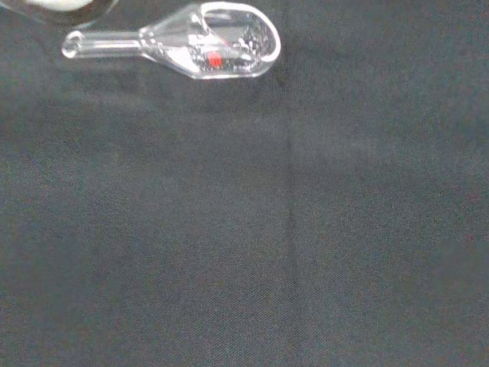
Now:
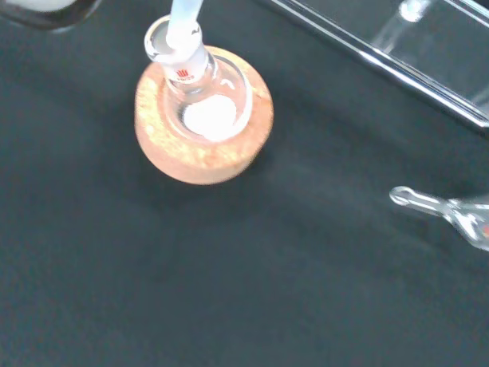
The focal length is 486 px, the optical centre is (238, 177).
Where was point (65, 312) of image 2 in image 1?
out of view
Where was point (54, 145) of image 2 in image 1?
out of view
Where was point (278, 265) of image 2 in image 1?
out of view
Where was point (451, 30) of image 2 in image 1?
out of view
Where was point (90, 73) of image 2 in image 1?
out of view
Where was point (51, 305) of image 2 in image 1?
out of view
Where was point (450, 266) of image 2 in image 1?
[176, 113]
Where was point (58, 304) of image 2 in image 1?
out of view
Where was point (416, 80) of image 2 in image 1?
out of view
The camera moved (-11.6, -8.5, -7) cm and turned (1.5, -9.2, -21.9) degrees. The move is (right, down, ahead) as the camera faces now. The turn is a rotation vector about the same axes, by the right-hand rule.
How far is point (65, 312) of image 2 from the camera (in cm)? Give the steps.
Same point in image 1: out of view, so can't triangulate
Estimated depth: about 25.4 cm
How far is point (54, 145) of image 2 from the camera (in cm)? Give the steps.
Same point in image 1: out of view, so can't triangulate
Estimated depth: about 27.9 cm
